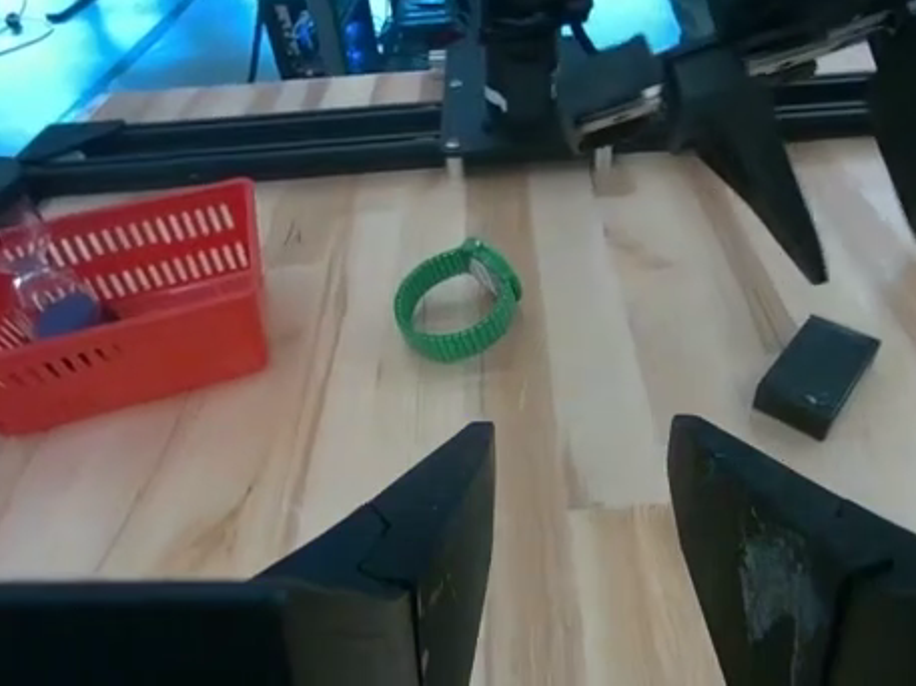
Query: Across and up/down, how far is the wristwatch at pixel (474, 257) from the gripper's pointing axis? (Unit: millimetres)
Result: 41 millimetres left; 28 millimetres down
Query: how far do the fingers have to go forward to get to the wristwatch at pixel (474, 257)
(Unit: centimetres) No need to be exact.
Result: 25 centimetres
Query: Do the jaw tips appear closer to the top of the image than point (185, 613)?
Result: yes
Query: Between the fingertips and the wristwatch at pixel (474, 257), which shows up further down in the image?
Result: the fingertips
